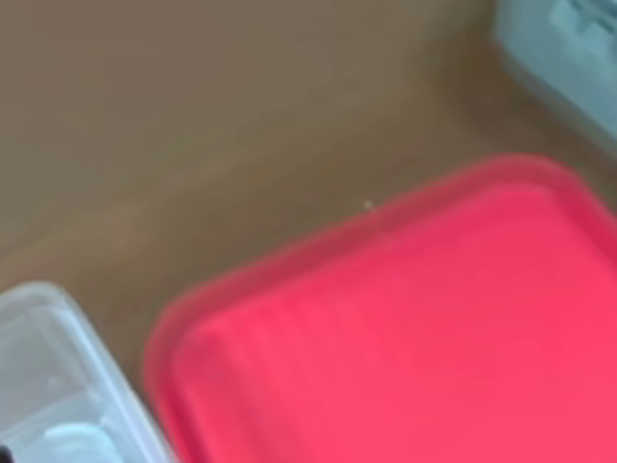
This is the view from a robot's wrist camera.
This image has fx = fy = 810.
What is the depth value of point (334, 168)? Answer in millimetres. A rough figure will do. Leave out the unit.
579
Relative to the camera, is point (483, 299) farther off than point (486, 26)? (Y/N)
N
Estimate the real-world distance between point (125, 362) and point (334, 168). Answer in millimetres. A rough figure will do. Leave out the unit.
192
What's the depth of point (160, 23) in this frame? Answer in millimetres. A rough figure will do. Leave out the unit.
505
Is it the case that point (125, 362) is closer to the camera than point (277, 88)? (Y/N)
Y
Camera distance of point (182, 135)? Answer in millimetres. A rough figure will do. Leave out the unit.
574
